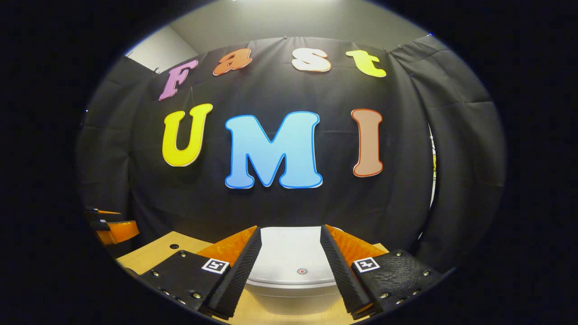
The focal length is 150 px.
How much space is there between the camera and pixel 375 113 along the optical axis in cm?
47.0

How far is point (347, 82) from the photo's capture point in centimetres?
47.9

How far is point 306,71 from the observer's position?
19.11 inches

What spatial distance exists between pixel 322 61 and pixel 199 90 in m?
0.599

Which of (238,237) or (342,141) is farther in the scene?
(342,141)

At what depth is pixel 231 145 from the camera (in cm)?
47.6

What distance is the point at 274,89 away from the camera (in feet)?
1.579

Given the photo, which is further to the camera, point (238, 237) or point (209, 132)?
point (209, 132)

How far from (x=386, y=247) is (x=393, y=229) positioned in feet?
0.429

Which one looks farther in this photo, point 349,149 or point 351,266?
point 349,149

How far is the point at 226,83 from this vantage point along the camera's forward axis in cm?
48.8

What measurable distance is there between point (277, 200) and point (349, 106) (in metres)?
0.475

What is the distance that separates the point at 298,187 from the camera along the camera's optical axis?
46.9cm

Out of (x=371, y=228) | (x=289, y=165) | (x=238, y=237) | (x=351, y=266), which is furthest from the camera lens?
(x=371, y=228)

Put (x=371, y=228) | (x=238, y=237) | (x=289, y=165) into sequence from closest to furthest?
(x=238, y=237) < (x=289, y=165) < (x=371, y=228)

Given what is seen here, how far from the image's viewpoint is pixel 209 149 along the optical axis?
19.02 inches

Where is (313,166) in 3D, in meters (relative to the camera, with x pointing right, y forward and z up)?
(0.076, 0.463, 0.002)

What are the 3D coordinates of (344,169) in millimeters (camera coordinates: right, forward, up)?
(192, 483, -12)

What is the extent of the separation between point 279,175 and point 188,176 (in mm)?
384

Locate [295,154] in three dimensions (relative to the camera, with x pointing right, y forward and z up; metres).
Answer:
(0.018, 0.463, 0.045)

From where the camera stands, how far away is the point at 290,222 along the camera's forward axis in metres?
0.501

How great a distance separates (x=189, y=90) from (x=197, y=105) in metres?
0.168

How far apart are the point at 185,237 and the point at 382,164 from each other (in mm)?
1010
